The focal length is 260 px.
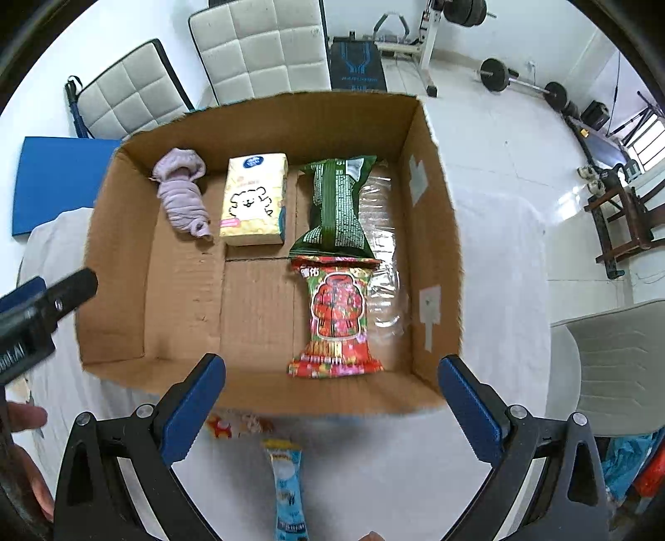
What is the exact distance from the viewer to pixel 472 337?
0.781 ft

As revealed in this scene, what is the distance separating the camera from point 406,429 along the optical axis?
0.225 metres

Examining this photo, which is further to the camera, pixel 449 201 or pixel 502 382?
pixel 502 382

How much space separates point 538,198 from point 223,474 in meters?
1.537

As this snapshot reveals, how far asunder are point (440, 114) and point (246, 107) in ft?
4.342

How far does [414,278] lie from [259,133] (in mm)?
202

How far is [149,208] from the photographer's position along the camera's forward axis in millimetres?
247

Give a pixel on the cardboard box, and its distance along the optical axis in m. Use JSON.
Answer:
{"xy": [432, 233], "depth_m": 0.186}

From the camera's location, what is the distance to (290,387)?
189 mm

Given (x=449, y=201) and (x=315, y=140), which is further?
(x=315, y=140)

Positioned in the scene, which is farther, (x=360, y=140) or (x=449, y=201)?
(x=360, y=140)

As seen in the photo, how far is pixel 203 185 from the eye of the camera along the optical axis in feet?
0.855

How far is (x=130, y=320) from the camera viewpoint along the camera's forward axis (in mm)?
220

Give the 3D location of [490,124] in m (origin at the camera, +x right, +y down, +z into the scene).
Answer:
(0.902, -0.895, 1.033)

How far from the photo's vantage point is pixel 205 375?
0.083 m

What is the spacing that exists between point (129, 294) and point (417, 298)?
307 millimetres

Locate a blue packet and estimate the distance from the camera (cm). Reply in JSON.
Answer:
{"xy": [287, 487], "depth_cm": 19.7}

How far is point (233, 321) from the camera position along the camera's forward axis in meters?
0.249

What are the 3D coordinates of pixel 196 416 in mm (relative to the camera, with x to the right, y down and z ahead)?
(-48, 48, 72)
